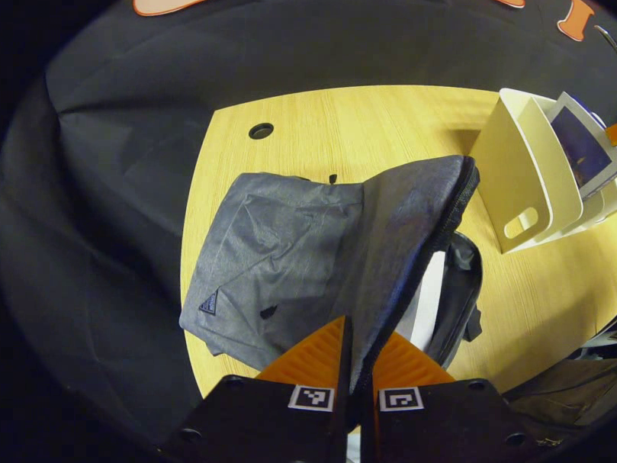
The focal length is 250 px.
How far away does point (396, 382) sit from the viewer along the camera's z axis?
75 mm

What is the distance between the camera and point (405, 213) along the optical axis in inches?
4.58

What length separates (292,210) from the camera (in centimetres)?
34.7

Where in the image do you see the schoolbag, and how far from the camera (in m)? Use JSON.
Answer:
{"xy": [294, 249], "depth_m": 0.324}

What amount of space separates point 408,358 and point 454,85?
2.276 ft

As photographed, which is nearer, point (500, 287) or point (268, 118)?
point (500, 287)

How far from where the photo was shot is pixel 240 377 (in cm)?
7.6

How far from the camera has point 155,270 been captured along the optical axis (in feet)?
1.848

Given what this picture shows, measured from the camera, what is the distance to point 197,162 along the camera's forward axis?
0.467 m

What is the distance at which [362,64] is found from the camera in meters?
0.398

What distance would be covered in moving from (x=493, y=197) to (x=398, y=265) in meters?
0.327

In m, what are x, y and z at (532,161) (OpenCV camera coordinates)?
(0.270, -0.098, 0.188)

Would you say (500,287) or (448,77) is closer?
(500,287)

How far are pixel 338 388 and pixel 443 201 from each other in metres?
0.102

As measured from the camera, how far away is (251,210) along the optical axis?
0.355 metres

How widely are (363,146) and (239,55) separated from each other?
34.7 cm

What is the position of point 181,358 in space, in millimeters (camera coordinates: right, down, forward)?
(-329, 346, 455)

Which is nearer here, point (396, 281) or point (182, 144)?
point (396, 281)
